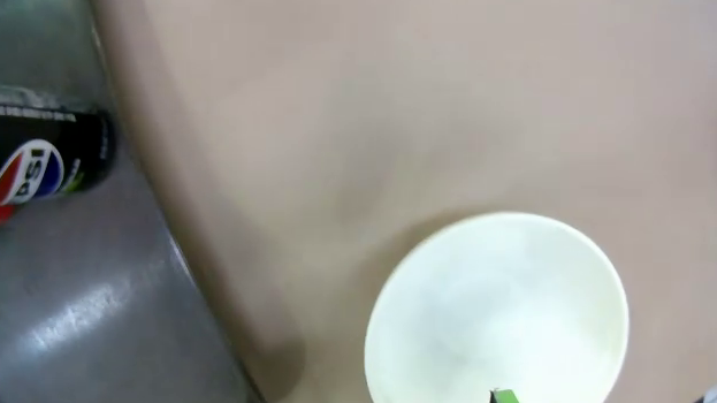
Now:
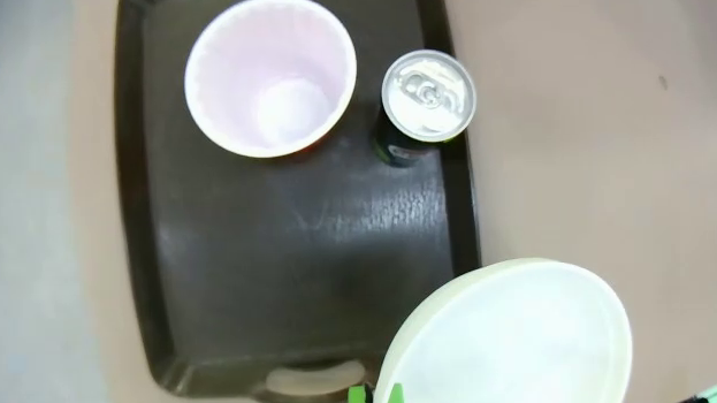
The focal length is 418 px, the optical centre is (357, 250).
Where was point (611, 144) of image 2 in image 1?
[438, 0]
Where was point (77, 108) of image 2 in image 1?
out of view
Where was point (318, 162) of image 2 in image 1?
[25, 223]
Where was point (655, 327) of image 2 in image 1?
[638, 303]
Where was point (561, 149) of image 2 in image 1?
[328, 48]
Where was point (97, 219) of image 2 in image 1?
out of view
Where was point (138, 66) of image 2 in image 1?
out of view
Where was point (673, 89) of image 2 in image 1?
out of view
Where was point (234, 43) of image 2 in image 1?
out of view
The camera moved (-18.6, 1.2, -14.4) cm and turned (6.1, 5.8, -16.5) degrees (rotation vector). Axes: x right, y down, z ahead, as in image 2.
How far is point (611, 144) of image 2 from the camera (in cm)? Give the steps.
In image 1: (438, 0)
Lens distortion: too large to triangulate
Depth by eye: about 33.0 cm
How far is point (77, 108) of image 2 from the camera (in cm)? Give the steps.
In image 1: out of view, so can't triangulate
Depth by eye: about 32.6 cm
